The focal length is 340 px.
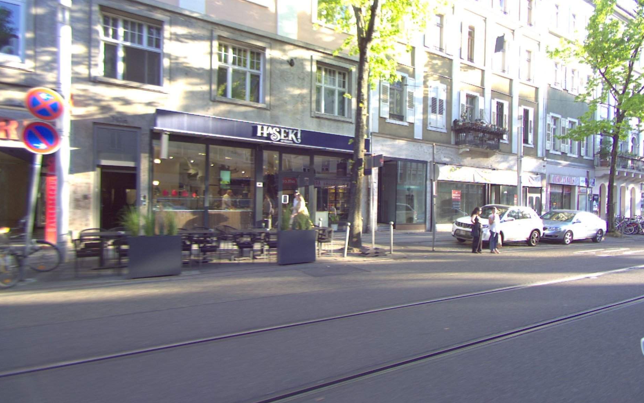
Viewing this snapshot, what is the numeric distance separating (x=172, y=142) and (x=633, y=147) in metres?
38.1

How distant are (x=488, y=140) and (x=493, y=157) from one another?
154cm

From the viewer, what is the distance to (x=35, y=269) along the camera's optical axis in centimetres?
708

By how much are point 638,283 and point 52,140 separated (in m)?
11.9

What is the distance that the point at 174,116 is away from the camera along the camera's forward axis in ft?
36.0

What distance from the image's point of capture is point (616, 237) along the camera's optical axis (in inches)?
686

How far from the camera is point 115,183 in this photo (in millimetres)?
23624

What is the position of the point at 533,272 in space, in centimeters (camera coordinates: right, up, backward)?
(478, -155, -762)

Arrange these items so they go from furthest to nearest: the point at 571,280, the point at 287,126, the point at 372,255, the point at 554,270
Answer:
the point at 287,126 → the point at 372,255 → the point at 554,270 → the point at 571,280

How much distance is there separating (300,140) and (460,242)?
7343mm

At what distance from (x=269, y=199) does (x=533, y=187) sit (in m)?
18.7

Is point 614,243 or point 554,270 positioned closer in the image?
point 554,270

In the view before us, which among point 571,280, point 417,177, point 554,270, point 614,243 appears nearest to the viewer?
point 571,280

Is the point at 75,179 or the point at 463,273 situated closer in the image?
the point at 463,273

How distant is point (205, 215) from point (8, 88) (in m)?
6.50

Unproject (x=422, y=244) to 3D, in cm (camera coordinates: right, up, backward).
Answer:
(365, -149, -1226)

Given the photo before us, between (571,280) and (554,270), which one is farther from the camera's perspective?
(554,270)

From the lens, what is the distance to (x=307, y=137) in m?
13.3

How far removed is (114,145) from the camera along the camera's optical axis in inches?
440

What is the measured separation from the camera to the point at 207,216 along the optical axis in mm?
12785

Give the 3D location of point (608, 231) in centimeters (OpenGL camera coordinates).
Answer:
(1647, -165, -1928)

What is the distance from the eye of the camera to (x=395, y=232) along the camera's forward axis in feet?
51.4

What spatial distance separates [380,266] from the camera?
26.9 ft
